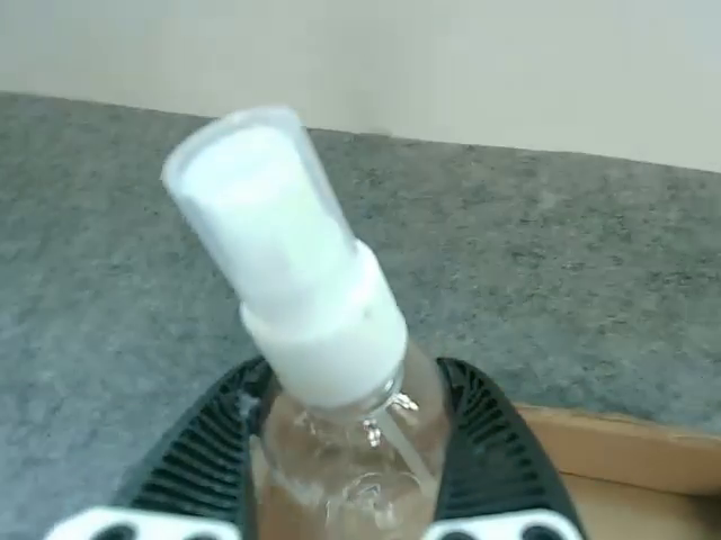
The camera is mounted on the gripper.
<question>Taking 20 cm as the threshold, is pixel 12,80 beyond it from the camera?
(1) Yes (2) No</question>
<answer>(1)</answer>
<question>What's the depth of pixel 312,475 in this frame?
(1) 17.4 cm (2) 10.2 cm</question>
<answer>(2)</answer>
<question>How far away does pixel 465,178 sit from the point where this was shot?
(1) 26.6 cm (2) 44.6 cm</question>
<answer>(1)</answer>
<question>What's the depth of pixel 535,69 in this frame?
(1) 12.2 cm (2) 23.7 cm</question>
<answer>(2)</answer>
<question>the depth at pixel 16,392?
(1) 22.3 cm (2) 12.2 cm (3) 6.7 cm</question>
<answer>(1)</answer>
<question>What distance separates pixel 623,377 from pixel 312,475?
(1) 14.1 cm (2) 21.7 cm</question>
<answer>(1)</answer>
